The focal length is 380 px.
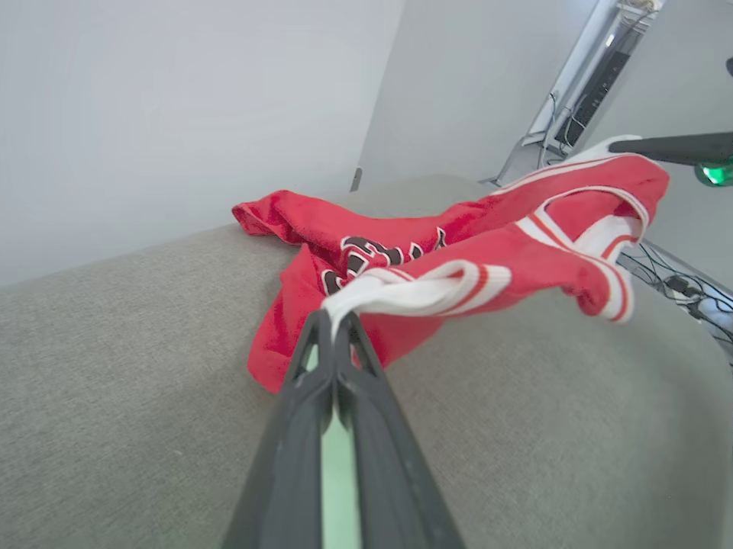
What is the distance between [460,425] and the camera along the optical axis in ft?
0.984

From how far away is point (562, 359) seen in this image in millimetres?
402

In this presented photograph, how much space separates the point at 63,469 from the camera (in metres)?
0.196

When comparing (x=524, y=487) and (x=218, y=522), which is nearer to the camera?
(x=218, y=522)

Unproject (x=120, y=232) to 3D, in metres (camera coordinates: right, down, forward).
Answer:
(-0.291, -0.050, 0.418)

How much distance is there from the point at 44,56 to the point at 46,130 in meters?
0.064

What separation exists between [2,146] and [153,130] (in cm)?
13.5

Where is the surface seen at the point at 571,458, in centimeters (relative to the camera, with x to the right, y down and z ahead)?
(16.5, 14.9, 31.8)

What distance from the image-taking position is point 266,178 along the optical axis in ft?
1.759

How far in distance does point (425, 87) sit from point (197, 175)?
466 mm

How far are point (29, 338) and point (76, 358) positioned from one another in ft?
0.138

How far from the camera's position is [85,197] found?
36.8cm

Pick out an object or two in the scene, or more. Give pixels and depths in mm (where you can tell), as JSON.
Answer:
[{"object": "tabletop", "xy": [37, 396], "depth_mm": 220}, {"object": "garment", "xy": [457, 259]}]

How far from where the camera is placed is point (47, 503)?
18.2cm

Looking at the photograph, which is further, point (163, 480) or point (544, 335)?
point (544, 335)

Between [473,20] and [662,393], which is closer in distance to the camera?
[662,393]

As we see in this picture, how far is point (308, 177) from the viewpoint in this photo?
0.603 metres

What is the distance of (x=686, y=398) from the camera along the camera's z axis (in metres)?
0.427
